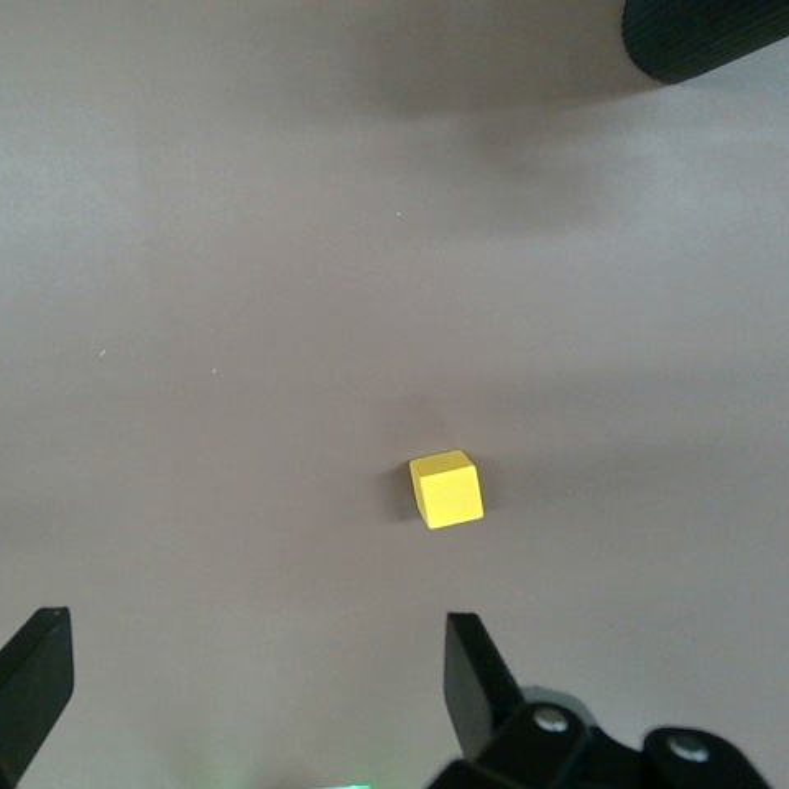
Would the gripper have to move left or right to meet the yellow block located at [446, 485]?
right
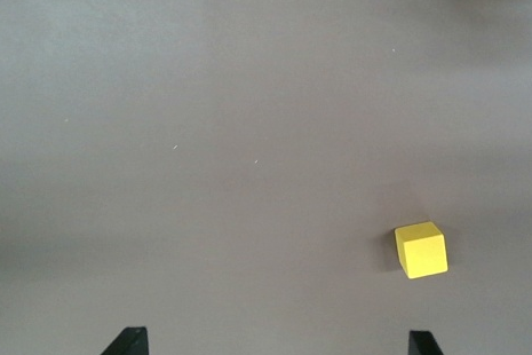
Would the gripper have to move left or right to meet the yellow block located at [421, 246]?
right
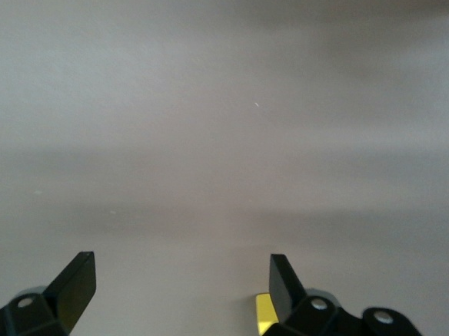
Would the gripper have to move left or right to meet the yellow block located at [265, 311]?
right
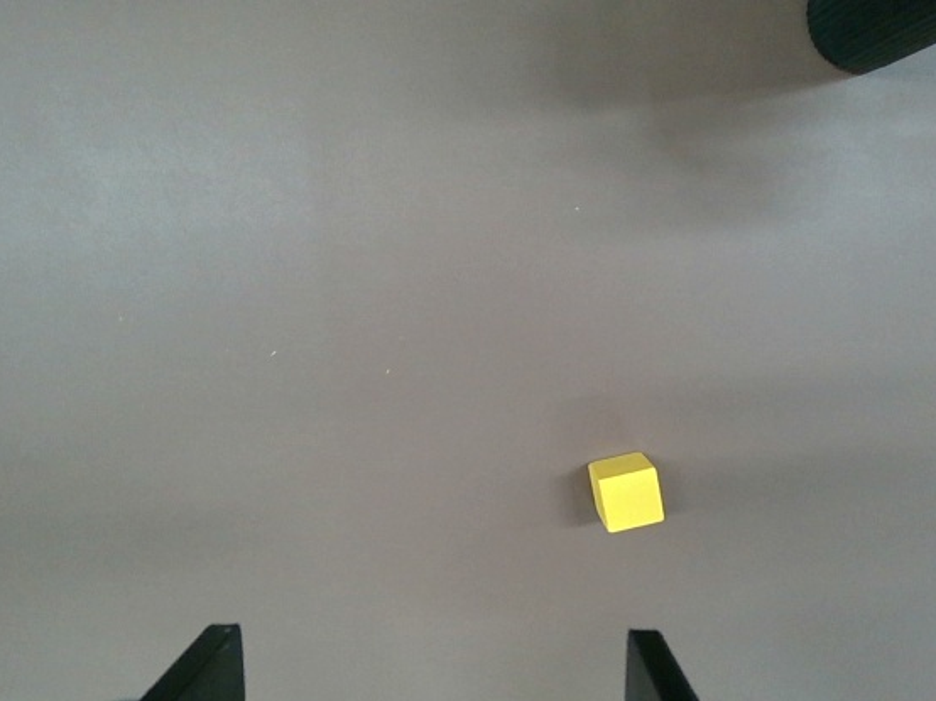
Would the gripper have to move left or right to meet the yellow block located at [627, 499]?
right
